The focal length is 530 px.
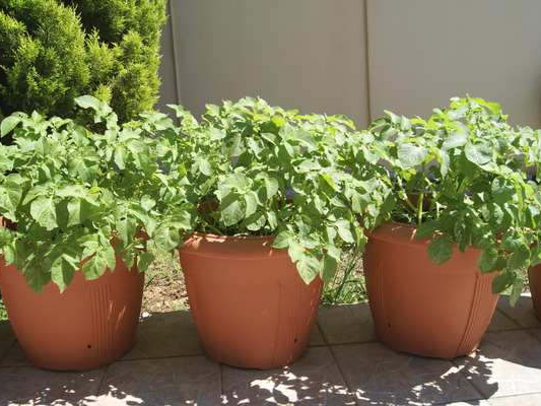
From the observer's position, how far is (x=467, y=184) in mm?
2056

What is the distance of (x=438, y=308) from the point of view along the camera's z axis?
2.20 m

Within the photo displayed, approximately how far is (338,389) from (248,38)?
3243 mm

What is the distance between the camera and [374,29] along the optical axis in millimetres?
4565

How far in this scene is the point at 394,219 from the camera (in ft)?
8.06

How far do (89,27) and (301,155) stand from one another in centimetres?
172

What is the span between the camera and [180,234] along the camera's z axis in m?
2.03

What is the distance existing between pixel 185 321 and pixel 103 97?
127 centimetres

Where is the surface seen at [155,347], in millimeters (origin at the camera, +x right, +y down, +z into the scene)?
(-524, 661, 2424)

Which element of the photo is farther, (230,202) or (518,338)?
(518,338)

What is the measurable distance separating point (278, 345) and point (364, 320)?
0.66 m

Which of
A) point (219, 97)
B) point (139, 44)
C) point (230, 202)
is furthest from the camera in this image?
point (219, 97)

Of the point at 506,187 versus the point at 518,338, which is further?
the point at 518,338

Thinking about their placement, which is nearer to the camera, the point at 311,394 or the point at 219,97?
the point at 311,394

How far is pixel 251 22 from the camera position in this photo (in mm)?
4494

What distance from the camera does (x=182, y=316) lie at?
9.00 feet

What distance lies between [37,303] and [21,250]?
32cm

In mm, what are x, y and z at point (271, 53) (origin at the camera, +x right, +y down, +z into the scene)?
(8, -1276, 4544)

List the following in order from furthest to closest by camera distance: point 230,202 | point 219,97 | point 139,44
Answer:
1. point 219,97
2. point 139,44
3. point 230,202

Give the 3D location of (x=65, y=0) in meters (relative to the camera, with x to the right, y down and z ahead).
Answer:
(-1.12, -1.11, 2.90)

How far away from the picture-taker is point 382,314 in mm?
2378

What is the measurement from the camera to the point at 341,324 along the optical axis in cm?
264

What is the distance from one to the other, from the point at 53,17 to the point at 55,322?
1.50 meters
